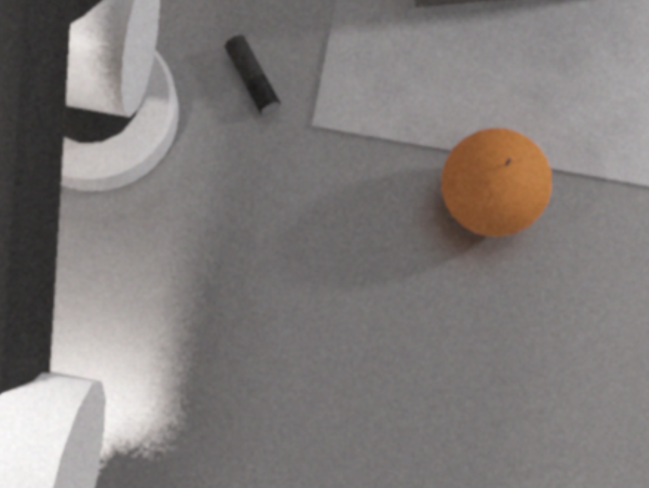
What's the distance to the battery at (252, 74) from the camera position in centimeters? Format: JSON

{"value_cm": 81}

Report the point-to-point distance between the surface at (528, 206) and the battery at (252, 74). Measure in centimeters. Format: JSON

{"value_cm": 23}

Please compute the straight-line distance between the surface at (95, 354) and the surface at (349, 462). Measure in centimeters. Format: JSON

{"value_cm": 20}

